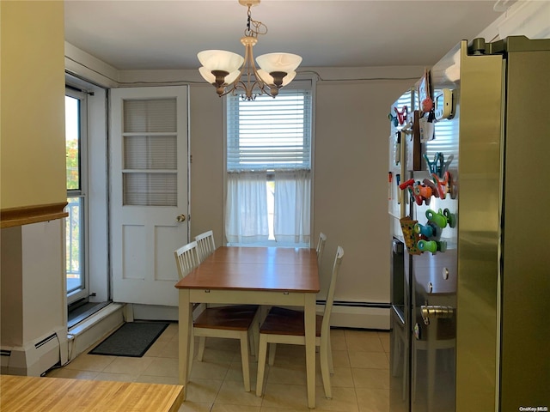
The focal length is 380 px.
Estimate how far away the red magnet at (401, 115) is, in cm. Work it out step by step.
Edges: (402, 106), (402, 125)
Actual size: about 8.0 cm
Apparent size = 125 - 106 = 19 px
Depth = focal length * actual size / apparent size = 380 * 8.0 / 19 = 160.0 cm
